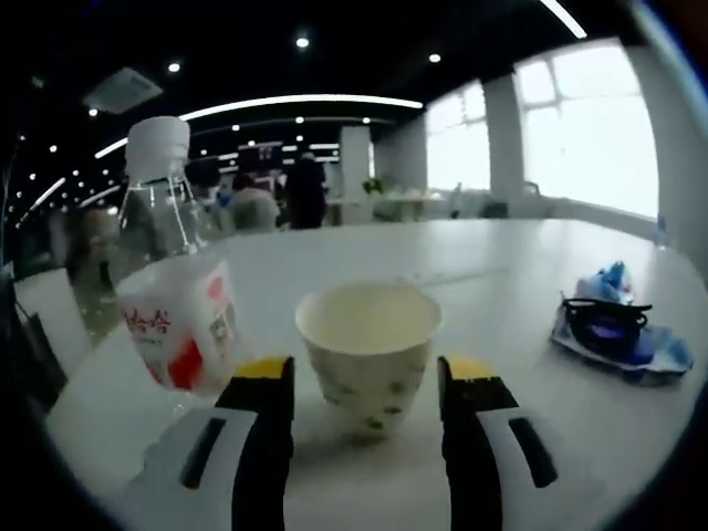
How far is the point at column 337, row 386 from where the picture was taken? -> 9.4 centimetres
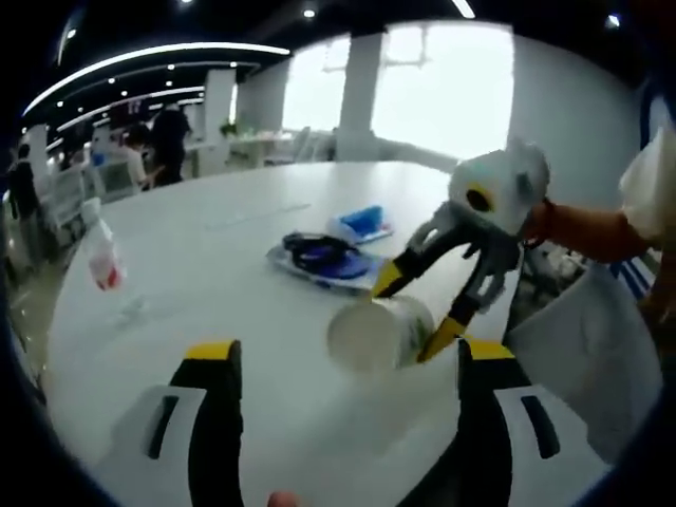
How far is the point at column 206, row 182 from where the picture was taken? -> 79.3 centimetres
